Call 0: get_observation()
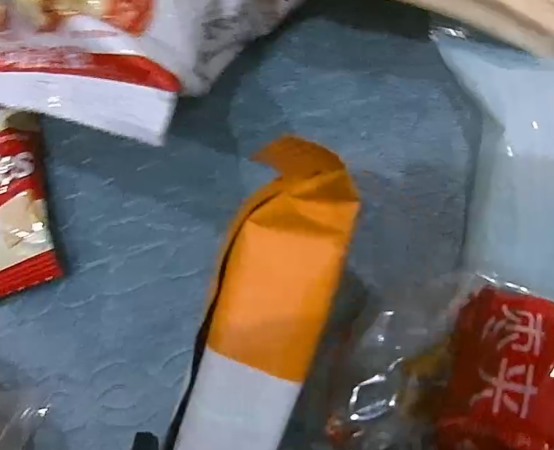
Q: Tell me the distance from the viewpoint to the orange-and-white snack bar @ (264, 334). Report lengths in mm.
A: The camera is 75mm from the orange-and-white snack bar @ (264, 334).
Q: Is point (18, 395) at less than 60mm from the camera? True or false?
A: False
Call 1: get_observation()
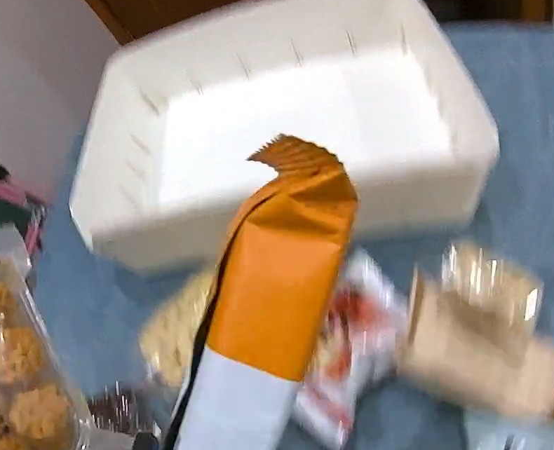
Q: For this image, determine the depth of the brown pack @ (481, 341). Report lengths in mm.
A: 237mm, roughly.
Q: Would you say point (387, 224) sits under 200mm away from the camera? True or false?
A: False
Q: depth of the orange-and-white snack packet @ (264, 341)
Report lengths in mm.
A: About 86mm.
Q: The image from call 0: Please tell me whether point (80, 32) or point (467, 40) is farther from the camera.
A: Point (467, 40) is the farther one.
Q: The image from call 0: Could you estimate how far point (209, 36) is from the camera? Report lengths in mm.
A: The depth is 107mm.
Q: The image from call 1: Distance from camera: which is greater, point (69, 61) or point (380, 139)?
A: The farther one is point (69, 61).
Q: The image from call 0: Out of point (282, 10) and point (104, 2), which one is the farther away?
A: Point (282, 10) lies farther out.
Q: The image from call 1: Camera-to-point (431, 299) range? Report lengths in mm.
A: That's 248mm.
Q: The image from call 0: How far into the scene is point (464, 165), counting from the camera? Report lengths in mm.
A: Somewhere near 120mm.
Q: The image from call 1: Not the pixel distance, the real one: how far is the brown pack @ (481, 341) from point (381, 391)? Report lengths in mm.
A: Approximately 76mm.
